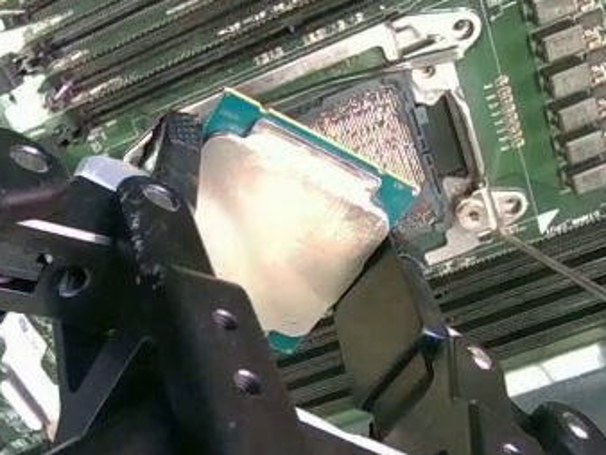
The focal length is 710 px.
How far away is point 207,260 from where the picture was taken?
0.10 m

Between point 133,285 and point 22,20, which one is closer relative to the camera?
point 133,285

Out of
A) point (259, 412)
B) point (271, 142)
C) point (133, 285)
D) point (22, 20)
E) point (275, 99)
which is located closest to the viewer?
point (259, 412)

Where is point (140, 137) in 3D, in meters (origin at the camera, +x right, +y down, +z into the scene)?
(-0.045, -0.025, 0.195)

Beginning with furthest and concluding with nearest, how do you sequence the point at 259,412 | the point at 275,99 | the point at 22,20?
the point at 275,99 > the point at 22,20 > the point at 259,412

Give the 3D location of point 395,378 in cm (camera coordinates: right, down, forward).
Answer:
(1.6, 2.7, 12.9)

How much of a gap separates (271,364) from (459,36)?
0.13 metres

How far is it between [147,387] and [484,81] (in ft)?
0.47

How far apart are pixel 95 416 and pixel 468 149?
0.14m

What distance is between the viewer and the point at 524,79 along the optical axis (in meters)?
0.20

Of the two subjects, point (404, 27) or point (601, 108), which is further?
point (601, 108)

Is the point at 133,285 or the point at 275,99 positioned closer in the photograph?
the point at 133,285

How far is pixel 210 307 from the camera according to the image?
0.285 ft

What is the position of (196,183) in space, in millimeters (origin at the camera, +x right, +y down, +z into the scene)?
(-19, -8, 124)

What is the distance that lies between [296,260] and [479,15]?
87 millimetres

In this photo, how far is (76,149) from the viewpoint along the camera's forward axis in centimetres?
19.5

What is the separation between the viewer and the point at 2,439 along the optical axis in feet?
0.85

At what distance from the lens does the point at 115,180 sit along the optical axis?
119mm

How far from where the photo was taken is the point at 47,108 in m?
0.17

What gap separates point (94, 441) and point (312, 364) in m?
0.17

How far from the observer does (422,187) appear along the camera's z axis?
0.21 metres

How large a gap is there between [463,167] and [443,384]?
10.7cm

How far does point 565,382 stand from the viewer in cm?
24.3
